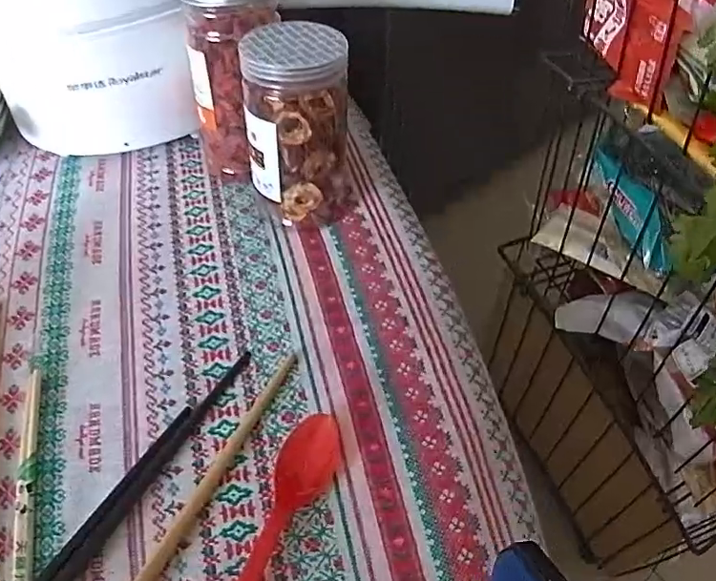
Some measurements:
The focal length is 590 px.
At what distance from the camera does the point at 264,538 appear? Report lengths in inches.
9.1 inches
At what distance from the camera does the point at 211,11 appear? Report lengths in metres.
0.301 metres
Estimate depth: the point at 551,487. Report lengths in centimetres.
55.7 centimetres
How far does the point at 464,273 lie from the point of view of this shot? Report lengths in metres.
0.755 metres
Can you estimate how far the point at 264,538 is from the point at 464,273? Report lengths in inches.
22.3 inches
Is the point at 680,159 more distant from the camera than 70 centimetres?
No
